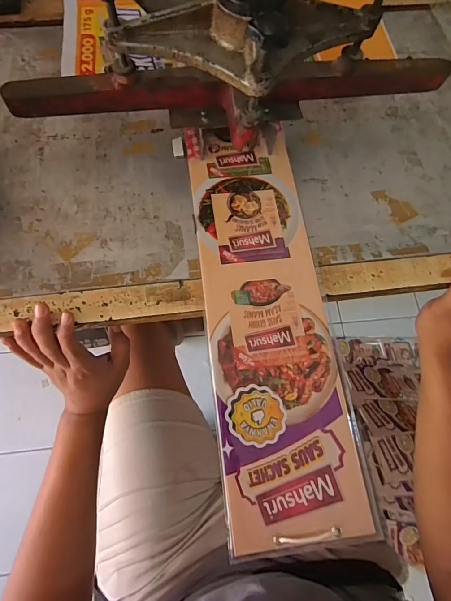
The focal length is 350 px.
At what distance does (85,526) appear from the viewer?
441 millimetres

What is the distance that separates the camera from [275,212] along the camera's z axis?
16.03 inches

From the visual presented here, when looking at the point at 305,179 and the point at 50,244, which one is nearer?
the point at 50,244

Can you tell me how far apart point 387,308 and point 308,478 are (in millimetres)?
1093

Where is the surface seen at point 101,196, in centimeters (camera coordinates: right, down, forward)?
(-14.6, -12.4, 39.4)

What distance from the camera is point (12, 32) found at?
1.452 ft

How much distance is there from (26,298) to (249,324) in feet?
0.775

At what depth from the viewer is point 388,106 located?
0.467 m

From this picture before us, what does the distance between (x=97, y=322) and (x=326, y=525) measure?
0.283 meters

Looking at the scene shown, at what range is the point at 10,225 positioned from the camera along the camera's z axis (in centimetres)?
37.7

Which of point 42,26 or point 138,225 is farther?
point 42,26

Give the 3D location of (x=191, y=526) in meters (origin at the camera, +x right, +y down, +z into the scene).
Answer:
(-0.047, 0.292, 0.515)

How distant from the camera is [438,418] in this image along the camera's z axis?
0.473m

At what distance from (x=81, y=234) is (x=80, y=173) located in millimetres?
81

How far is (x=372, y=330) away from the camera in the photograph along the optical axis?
1.351 meters

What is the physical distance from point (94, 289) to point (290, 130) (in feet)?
1.032

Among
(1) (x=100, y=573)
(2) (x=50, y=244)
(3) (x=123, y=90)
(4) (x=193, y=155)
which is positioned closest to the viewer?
(3) (x=123, y=90)

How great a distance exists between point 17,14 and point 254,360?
58.9 centimetres

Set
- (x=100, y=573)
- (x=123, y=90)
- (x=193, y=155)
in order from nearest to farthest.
(x=123, y=90)
(x=193, y=155)
(x=100, y=573)

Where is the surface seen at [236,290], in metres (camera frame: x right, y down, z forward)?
(0.011, -0.014, 0.382)

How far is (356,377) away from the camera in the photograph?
1.253 metres

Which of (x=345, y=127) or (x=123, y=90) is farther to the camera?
(x=345, y=127)

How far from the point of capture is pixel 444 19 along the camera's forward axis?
51.7 centimetres
